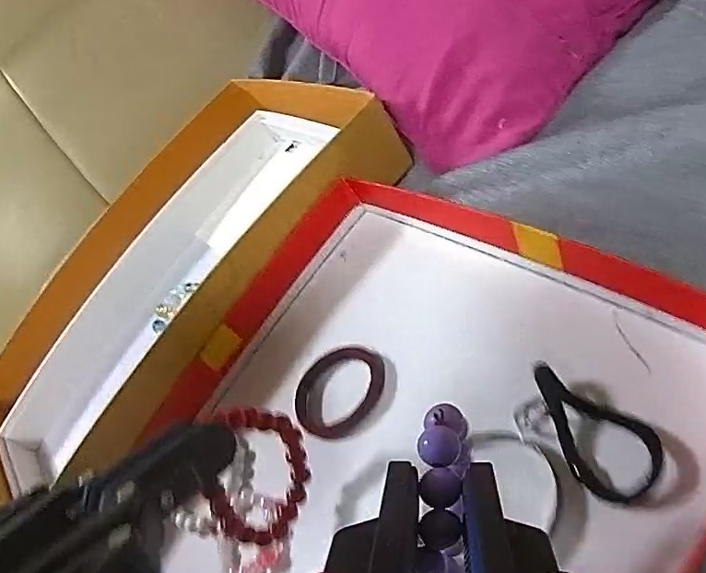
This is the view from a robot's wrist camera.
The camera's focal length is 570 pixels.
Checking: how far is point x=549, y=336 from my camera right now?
~9.3 inches
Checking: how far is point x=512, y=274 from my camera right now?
~10.5 inches
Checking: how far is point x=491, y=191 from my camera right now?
~12.3 inches
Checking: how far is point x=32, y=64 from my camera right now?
~18.4 inches
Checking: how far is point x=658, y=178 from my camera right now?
~10.4 inches
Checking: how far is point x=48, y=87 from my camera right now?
~18.3 inches
